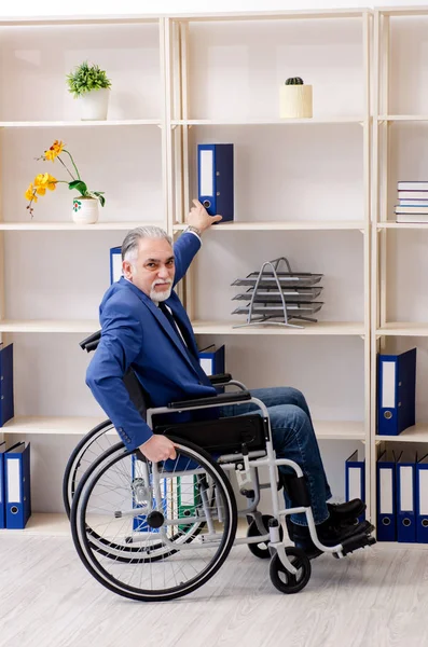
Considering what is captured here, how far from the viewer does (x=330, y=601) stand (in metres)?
3.26

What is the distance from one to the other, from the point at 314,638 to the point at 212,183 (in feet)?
5.50

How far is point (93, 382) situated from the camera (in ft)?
10.1

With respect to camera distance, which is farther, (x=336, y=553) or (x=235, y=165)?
(x=235, y=165)

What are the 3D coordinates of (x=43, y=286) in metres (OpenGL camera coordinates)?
(-0.71, 0.15, -4.18)

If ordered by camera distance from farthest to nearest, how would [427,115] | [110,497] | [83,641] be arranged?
[110,497], [427,115], [83,641]

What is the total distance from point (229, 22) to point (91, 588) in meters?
2.16

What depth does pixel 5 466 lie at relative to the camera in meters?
3.96

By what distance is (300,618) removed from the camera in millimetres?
3131

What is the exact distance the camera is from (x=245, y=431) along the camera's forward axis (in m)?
3.23

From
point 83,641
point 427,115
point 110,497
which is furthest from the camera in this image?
point 110,497

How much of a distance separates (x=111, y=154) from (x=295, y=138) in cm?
74

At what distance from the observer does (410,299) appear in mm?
3949

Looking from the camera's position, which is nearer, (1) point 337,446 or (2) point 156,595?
(2) point 156,595

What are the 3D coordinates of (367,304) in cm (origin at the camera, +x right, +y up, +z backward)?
(56, 7, -371)

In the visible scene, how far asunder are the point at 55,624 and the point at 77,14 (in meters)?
2.33

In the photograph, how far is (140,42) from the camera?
396 centimetres

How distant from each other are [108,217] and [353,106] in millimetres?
1066

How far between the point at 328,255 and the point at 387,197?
0.32 m

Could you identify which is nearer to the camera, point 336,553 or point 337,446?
point 336,553

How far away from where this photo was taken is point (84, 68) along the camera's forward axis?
3.80 metres

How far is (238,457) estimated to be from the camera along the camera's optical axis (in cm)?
326

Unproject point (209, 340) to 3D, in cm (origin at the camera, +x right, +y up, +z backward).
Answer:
(-2, -7, -411)
